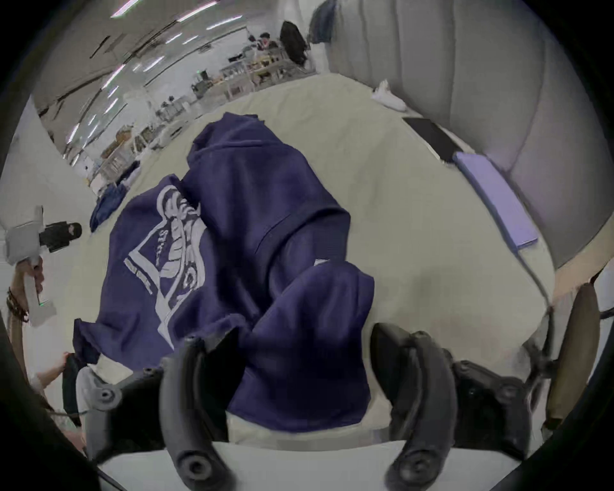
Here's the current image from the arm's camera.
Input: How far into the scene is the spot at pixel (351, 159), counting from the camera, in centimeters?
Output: The spot at pixel (351, 159) is at a depth of 21.4 cm.
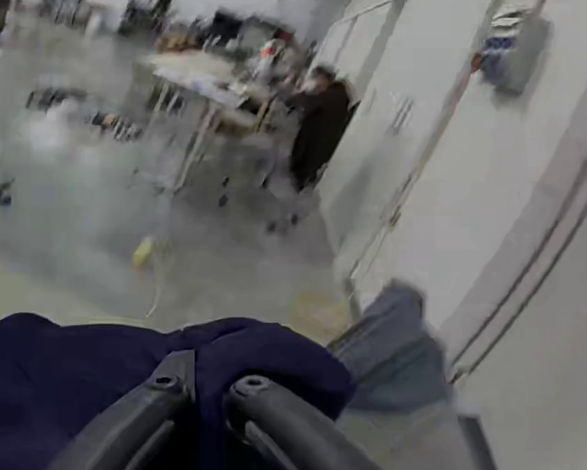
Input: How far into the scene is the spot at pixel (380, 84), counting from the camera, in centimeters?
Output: The spot at pixel (380, 84) is at a depth of 331.5 cm.
